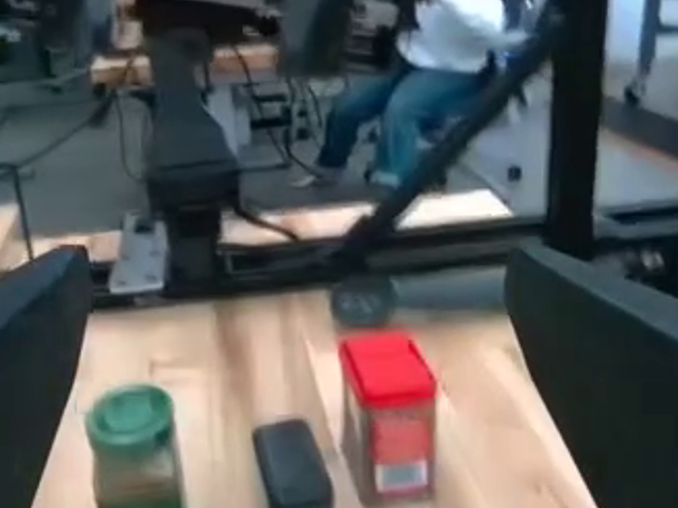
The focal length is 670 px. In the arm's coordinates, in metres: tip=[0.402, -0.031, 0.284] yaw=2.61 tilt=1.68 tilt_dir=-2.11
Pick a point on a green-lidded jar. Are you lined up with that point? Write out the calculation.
Green-lidded jar: at (129, 419)
Spot straight below the gripper: below the image
Offset right in the image ≈ -0.084 m
Offset up in the image ≈ 0.193 m
Image right, in the arm's axes = (cos(yaw), sin(yaw)) = (cos(2.61), sin(2.61)) = (-0.862, 0.507)
Image up, in the arm's axes = (-sin(yaw), cos(yaw)) = (-0.507, -0.862)
Move = offset right × image right + offset up × image up = -0.084 × (-0.862, 0.507) + 0.193 × (-0.507, -0.862) = (-0.025, -0.209) m
Target = tip + move = (0.402, -0.031) + (-0.025, -0.209) = (0.377, -0.240) m
Distance to move = √((-0.025)² + (-0.209)²) = 0.210 m
Lined up (within 0.02 m)? 0.210 ≥ 0.02, so no
